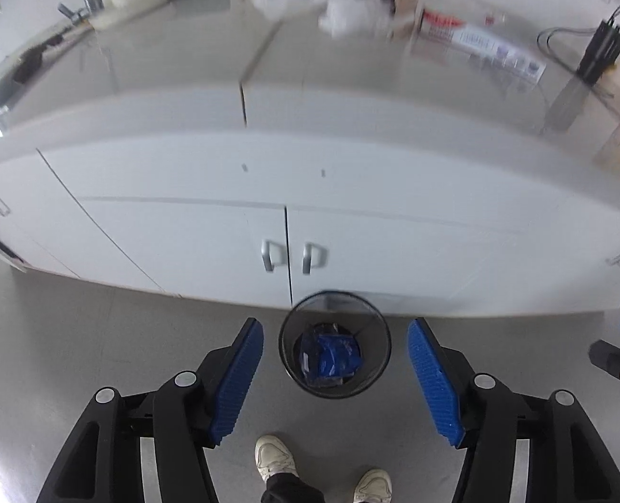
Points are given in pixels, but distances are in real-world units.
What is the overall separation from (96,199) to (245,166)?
0.976 ft

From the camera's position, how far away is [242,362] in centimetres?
8.7

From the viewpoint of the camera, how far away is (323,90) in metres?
0.205

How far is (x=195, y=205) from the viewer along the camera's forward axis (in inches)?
15.71

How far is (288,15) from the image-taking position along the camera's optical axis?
0.909 feet

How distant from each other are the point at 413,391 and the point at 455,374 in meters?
0.870

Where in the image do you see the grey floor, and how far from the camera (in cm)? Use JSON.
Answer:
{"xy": [91, 343], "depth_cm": 80.1}

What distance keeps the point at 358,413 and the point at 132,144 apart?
849mm

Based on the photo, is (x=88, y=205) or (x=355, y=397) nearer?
(x=88, y=205)

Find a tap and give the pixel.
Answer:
[93, 0]

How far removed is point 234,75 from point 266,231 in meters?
0.271

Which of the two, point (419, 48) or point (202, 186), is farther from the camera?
point (202, 186)

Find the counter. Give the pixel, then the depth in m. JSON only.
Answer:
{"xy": [177, 62], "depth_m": 0.227}

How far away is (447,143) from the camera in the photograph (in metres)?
0.232

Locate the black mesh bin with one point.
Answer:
(380,357)

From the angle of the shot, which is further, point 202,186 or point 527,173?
point 202,186

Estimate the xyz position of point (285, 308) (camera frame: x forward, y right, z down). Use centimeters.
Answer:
(88.2, -7.6, 17.5)

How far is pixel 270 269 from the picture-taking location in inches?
21.89

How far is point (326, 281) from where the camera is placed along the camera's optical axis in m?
0.635

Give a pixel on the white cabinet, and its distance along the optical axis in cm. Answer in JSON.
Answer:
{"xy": [186, 223], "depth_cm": 45.0}

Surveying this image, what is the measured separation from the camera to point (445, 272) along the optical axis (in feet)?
1.823

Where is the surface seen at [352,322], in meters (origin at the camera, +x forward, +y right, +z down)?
(0.837, 0.123, 0.211)
